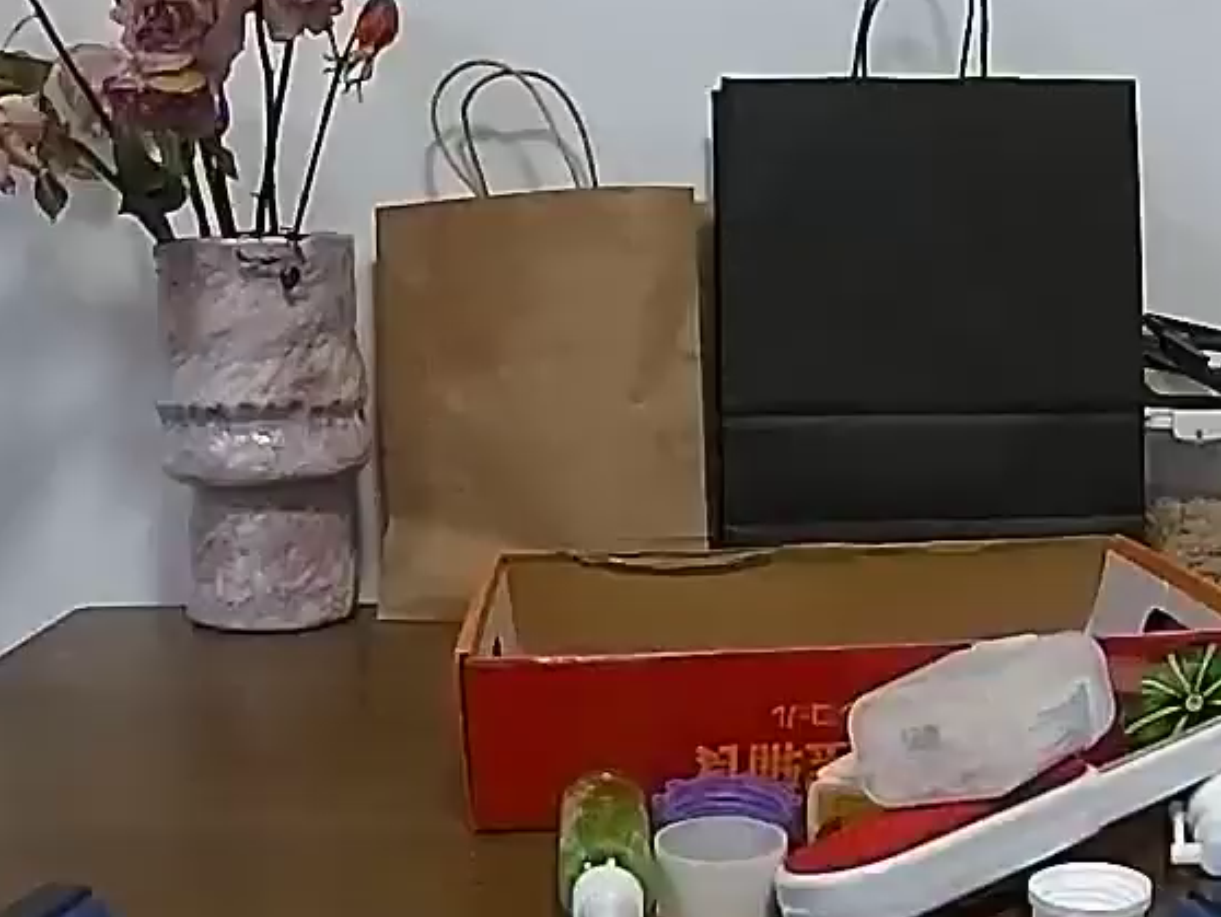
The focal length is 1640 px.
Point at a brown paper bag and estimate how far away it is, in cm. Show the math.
Pixel: (543, 395)
Endpoints: (378, 341), (700, 334)
Apparent size = sqrt((700 - 378)**2 + (341 - 334)**2) = 322 px
Physical size ~ 20.4 cm
Distance from the camera = focal length * physical size / apparent size = 1640 * 20.4 / 322 = 103.9 cm
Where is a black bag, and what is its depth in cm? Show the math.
Pixel: (926, 307)
Endpoints: (714, 236), (1138, 229)
Apparent size = sqrt((1138 - 714)**2 + (236 - 229)**2) = 424 px
Physical size ~ 25.2 cm
Distance from the camera = focal length * physical size / apparent size = 1640 * 25.2 / 424 = 97.5 cm
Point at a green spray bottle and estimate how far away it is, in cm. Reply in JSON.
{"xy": [602, 854], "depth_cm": 52.3}
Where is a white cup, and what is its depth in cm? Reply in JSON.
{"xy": [718, 869], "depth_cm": 51.8}
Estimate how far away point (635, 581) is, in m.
0.835
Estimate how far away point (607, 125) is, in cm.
103.2
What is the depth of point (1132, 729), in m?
0.619
